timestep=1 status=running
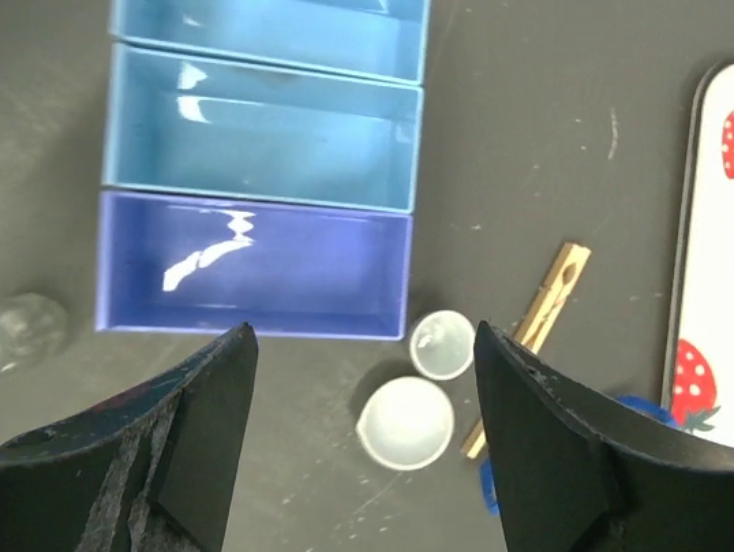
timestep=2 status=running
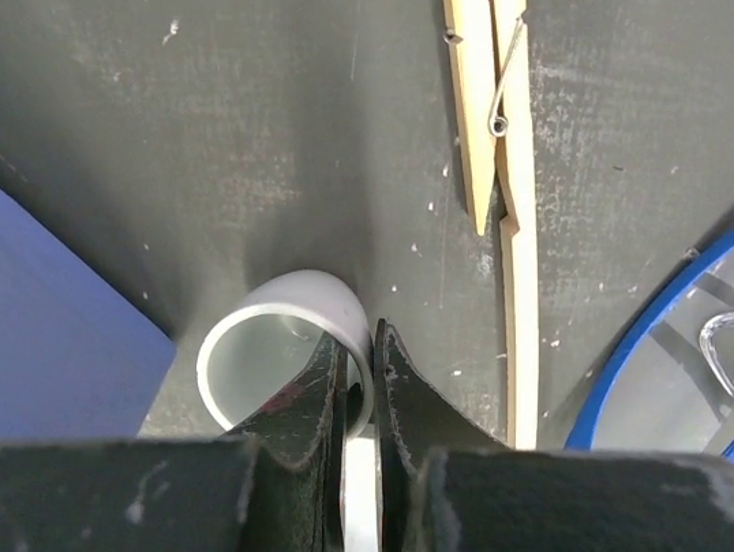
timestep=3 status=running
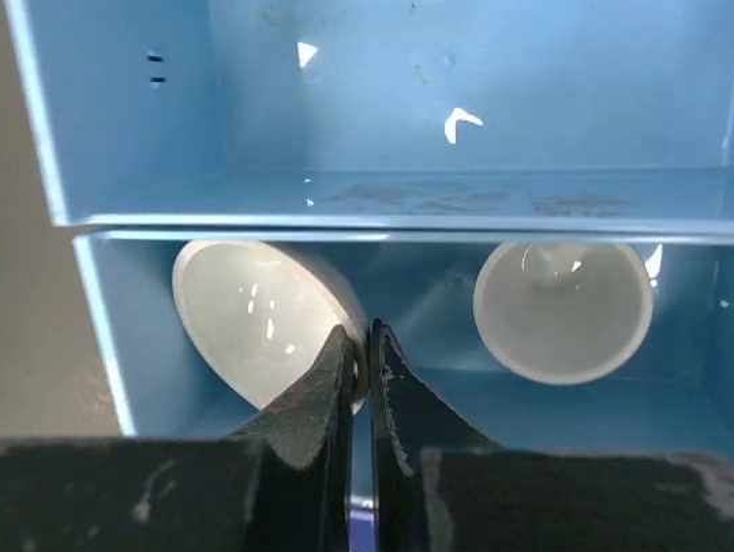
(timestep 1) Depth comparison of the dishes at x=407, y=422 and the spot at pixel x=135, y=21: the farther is the dishes at x=407, y=422.
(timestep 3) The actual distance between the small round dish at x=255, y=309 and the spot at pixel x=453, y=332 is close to 7 centimetres.
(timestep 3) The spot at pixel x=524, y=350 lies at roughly 15 centimetres from the camera.
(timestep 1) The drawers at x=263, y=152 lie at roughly 36 centimetres from the camera.
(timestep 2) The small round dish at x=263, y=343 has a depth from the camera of 16 centimetres.
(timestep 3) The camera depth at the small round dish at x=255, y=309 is 16 centimetres.
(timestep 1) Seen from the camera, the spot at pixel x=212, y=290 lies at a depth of 36 centimetres.
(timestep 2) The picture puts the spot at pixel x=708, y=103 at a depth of 14 centimetres.
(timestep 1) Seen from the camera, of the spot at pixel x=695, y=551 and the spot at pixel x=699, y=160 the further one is the spot at pixel x=699, y=160.
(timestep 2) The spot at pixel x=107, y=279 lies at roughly 16 centimetres from the camera.
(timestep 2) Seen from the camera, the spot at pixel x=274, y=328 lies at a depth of 16 centimetres.
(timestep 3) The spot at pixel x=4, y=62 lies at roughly 20 centimetres from the camera.
